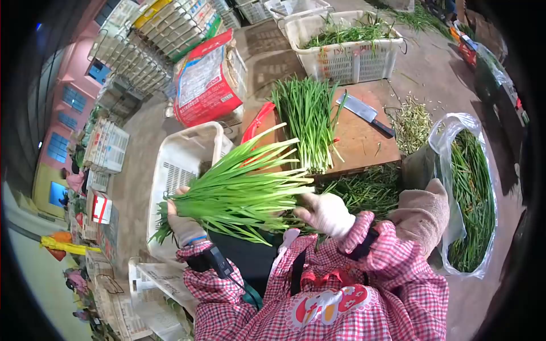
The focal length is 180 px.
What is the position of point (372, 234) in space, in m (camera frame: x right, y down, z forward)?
(0.203, 0.132, 0.276)

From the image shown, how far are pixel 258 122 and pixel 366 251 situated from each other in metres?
0.621

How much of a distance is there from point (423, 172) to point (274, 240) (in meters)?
0.729

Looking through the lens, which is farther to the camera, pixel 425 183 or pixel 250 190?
pixel 425 183

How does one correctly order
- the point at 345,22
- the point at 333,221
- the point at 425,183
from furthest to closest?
the point at 345,22 → the point at 425,183 → the point at 333,221

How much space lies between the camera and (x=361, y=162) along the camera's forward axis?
21.12 inches

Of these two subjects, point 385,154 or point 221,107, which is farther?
point 221,107

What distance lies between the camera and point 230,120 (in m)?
1.077

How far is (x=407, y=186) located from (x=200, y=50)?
5.192 ft

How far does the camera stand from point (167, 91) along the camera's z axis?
99.2cm

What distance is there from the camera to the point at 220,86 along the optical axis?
2.621 feet

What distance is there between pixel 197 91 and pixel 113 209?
2.380 meters

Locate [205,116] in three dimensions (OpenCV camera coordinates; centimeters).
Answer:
(-36.0, -29.4, 94.7)

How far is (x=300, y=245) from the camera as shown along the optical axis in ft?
1.655

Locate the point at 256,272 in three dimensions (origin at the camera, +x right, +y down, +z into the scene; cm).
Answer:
(-3.6, 33.9, 48.6)

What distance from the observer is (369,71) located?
0.850 metres

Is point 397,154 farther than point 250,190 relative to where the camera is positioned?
Yes

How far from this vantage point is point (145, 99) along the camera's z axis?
7.069ft

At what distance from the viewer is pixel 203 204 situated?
34.1 centimetres

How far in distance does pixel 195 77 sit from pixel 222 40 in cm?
46.2

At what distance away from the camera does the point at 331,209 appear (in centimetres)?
30.5

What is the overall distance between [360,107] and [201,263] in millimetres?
720

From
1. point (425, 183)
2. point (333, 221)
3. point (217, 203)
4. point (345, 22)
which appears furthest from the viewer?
point (345, 22)
